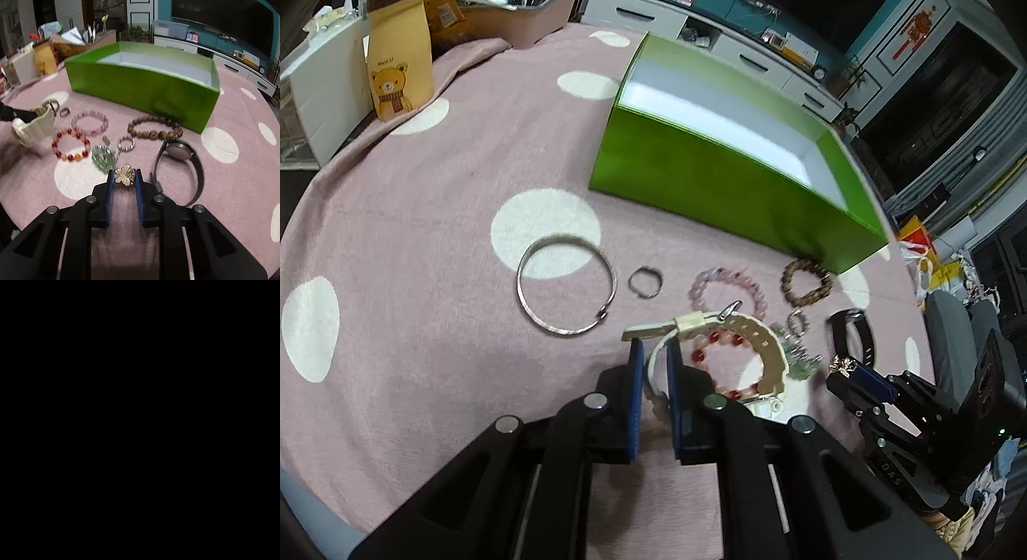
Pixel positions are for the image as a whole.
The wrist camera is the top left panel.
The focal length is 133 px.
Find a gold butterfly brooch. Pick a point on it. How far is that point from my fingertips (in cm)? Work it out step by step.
Where the fingertips would meet: pixel (126, 176), depth: about 12.9 cm
Gold butterfly brooch: pixel (124, 177), depth: about 12.6 cm
Forward = object depth - fingertip depth = 12.6 - 12.9 = -0.3 cm
Right of the fingertips: about -0.2 cm
Down from the fingertips: about 0.0 cm
Total distance = sqrt(forward^2 + right^2 + down^2) = sqrt((-0.3)^2 + (-0.2)^2 + 0.0^2) = 0.4 cm
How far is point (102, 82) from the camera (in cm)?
20.7
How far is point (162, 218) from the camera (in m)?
0.06
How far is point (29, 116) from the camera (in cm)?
15.0
